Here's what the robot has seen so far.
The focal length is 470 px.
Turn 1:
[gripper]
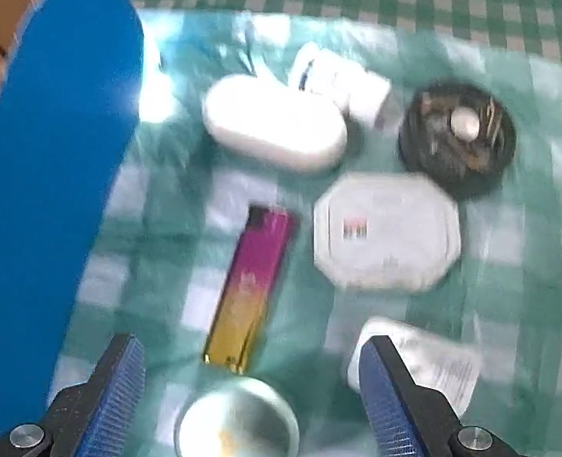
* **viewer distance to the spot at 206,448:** 5.7 in
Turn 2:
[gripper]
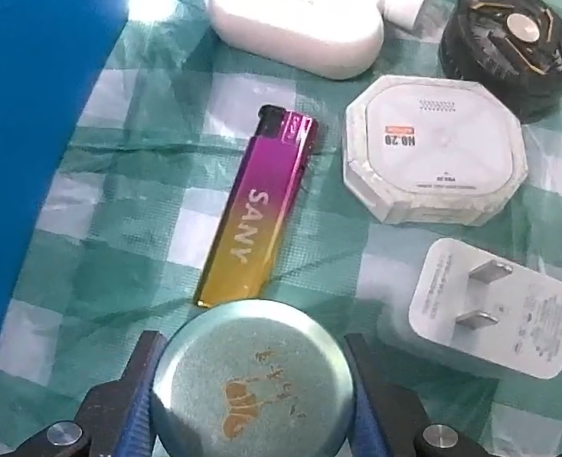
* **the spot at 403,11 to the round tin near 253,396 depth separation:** 3.3 in
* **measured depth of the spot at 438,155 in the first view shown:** 8.4 in
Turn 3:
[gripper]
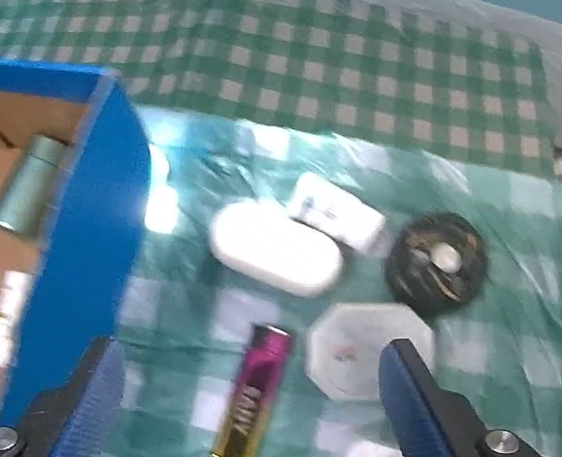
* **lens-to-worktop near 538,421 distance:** 9.5 in
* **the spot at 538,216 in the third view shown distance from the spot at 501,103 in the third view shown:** 19.7 in
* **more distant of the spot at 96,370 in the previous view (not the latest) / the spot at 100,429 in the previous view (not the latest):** The spot at 96,370 in the previous view (not the latest)
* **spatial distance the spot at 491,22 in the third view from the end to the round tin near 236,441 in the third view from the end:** 29.2 in
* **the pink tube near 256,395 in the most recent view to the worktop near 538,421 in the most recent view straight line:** 6.9 in
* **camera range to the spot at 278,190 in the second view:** 6.5 in
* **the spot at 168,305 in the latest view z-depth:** 10.5 in
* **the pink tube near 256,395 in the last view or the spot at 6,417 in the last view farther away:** The pink tube near 256,395 in the last view
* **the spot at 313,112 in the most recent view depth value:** 27.7 in
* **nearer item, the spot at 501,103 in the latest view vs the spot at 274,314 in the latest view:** The spot at 274,314 in the latest view
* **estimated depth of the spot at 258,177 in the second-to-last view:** 6.5 in
